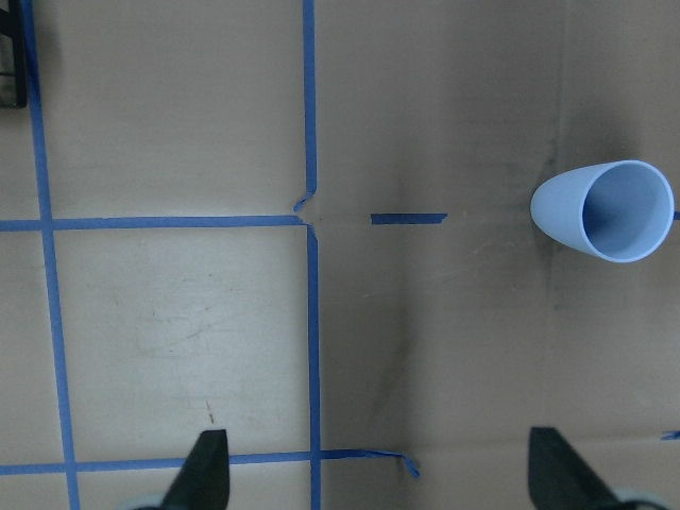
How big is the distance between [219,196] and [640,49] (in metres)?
0.417

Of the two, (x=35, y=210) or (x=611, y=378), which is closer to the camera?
(x=35, y=210)

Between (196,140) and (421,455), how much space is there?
38.0 centimetres

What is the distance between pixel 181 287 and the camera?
45.9 centimetres

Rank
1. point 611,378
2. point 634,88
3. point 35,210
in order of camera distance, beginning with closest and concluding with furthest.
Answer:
point 35,210, point 634,88, point 611,378

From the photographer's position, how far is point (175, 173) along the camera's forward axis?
0.444 meters

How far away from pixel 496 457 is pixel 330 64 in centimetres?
42.5

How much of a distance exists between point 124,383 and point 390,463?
275 mm

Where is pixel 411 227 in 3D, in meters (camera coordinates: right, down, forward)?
(0.064, -0.025, 0.469)

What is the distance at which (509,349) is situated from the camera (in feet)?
1.626

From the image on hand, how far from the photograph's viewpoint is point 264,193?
45.3cm

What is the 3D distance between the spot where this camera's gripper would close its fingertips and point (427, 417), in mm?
363

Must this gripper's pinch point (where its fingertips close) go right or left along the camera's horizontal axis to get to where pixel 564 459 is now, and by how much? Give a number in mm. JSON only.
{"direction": "right", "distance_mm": 44}

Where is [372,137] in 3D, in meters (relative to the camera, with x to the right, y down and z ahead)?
(0.026, -0.108, 0.453)

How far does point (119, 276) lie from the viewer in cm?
45.3

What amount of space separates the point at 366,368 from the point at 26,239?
33.6 centimetres

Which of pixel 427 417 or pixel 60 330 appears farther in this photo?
pixel 427 417

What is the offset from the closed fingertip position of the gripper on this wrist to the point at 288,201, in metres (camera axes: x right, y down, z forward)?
(-0.064, -0.108, 0.295)

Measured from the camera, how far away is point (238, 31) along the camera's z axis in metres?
0.430

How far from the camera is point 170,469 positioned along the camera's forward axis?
19.12 inches

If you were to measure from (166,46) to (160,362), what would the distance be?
288 mm

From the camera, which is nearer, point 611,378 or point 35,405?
point 35,405

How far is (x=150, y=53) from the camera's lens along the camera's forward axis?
0.427m

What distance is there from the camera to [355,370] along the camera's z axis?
486 mm

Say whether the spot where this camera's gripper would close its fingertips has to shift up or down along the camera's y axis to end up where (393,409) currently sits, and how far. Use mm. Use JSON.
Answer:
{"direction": "down", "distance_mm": 98}

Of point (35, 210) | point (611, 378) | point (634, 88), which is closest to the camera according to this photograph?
point (35, 210)

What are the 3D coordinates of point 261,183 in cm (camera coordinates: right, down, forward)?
(-7.6, -6.5, 45.1)
